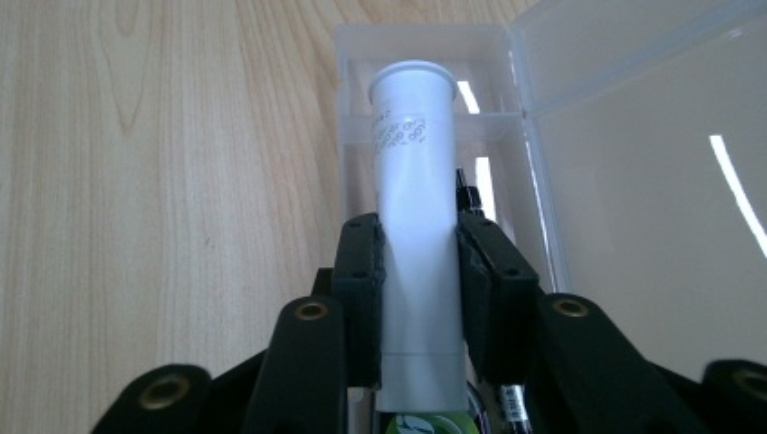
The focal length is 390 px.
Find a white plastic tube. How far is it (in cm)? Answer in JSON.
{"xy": [413, 85], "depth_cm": 9.3}
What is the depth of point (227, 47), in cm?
17.4
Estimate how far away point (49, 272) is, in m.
0.141
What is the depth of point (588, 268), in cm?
15.6
